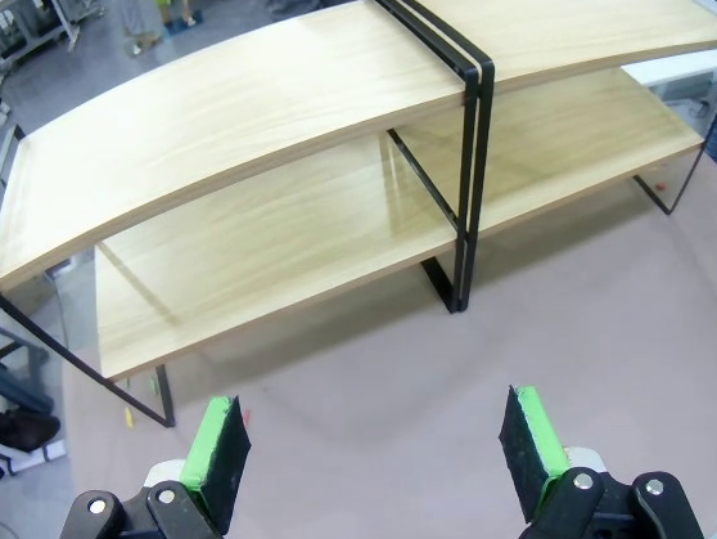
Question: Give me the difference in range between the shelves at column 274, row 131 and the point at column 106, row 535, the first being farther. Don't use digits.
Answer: Two hundred forty-two millimetres.

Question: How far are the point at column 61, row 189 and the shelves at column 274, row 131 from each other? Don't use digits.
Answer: One hundred eighty-eight millimetres.

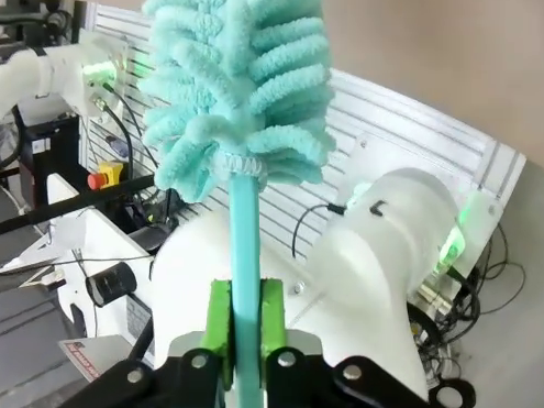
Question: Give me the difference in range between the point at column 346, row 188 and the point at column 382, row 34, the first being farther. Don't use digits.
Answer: Two hundred thirty-seven millimetres.

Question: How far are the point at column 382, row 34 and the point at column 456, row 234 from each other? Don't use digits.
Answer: Two hundred ninety-three millimetres.

